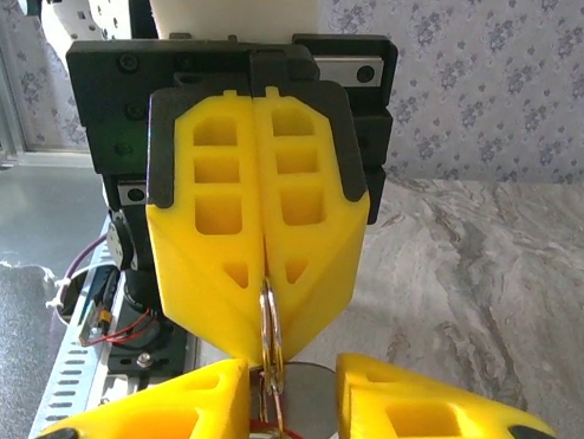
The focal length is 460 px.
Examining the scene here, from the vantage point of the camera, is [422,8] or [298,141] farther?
[422,8]

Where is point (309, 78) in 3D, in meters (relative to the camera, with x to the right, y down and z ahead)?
(0.005, -0.039, 0.128)

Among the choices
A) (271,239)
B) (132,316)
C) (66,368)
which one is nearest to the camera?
(271,239)

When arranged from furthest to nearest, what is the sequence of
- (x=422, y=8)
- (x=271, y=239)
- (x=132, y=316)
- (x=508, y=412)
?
(x=422, y=8), (x=132, y=316), (x=271, y=239), (x=508, y=412)

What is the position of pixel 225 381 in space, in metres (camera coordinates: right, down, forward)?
(-0.012, 0.028, 0.081)

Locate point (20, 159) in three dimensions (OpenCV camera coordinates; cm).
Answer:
(-40.8, -9.1, 68.4)

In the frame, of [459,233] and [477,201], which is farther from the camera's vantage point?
[477,201]

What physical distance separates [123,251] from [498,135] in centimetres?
66.1

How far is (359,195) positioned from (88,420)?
0.069 meters

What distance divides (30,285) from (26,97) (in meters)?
0.326

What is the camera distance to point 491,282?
581 millimetres

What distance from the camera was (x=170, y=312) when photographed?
110 millimetres

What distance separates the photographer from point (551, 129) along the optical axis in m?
0.797

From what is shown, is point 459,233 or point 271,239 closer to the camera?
point 271,239

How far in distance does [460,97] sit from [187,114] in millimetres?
716

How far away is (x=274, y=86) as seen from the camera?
4.81 inches

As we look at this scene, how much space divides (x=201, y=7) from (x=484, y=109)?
71.7 centimetres

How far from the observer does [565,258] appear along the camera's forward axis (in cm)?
63.4

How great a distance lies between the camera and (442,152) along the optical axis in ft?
2.630

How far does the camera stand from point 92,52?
12.5 cm

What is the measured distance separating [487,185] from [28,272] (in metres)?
0.680

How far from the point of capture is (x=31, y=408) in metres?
0.398

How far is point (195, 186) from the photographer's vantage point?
103 millimetres
